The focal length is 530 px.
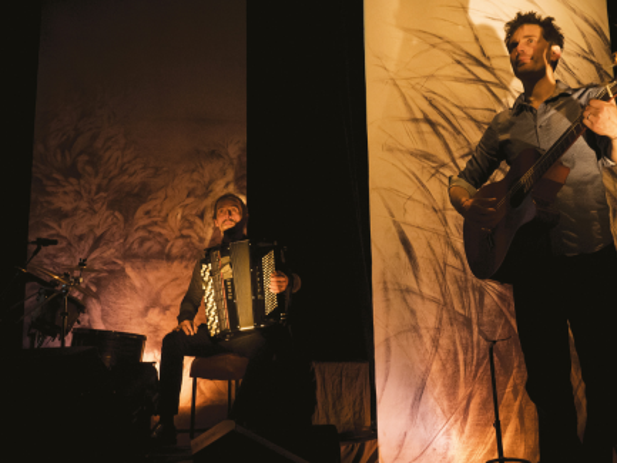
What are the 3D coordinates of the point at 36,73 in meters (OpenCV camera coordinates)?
(-2.43, -1.42, 4.99)

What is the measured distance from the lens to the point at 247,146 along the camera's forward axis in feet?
15.1

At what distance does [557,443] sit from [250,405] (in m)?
1.66

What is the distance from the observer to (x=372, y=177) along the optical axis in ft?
9.49

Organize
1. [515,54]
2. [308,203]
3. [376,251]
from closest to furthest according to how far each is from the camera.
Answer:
1. [515,54]
2. [376,251]
3. [308,203]

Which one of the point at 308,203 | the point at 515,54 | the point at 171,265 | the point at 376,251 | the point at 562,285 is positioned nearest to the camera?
the point at 562,285

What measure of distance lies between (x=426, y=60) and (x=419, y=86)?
145 mm

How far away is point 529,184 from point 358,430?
2.01 m

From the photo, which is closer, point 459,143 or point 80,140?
point 459,143

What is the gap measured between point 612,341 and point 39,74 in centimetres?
505

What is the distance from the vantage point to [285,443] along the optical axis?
216 cm

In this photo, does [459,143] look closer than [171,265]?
Yes

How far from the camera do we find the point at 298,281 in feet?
11.3

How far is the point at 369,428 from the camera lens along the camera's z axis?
3.33 m

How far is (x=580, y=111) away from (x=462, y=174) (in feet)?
1.84

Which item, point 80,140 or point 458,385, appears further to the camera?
point 80,140

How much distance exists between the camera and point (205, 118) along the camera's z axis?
485 centimetres

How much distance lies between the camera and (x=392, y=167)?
2838 millimetres

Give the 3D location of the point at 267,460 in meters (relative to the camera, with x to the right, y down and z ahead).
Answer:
(-0.12, 0.66, 1.54)

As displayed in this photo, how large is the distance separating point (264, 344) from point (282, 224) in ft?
3.58

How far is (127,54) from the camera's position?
503 centimetres

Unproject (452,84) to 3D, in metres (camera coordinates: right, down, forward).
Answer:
(0.77, -0.78, 2.75)

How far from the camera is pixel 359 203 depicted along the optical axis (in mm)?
3419
